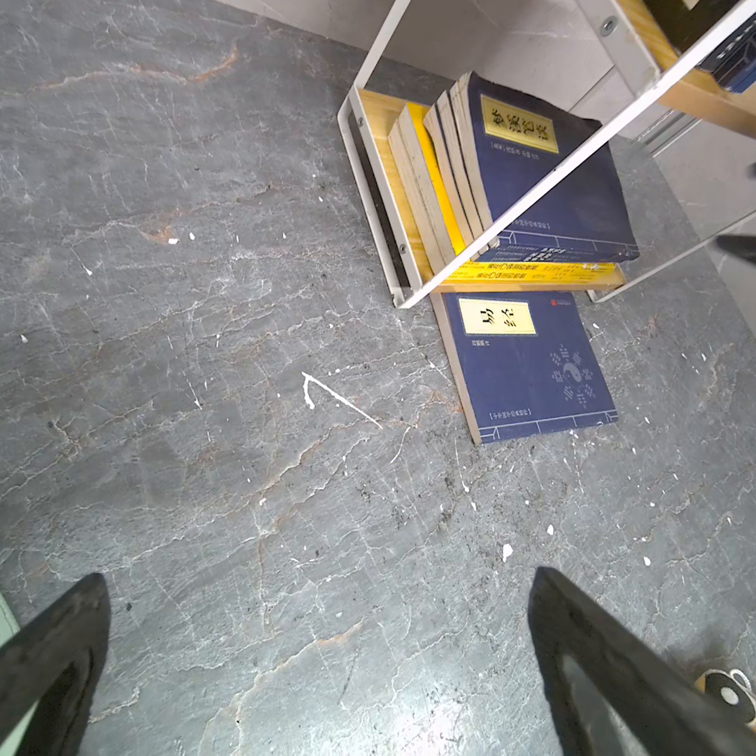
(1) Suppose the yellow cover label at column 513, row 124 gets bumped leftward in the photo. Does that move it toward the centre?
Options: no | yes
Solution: yes
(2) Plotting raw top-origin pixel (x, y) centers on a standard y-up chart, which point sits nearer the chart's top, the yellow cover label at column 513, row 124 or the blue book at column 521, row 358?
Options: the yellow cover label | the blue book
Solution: the blue book
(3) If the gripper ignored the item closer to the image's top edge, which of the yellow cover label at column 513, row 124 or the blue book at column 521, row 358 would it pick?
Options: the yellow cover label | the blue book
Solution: the blue book
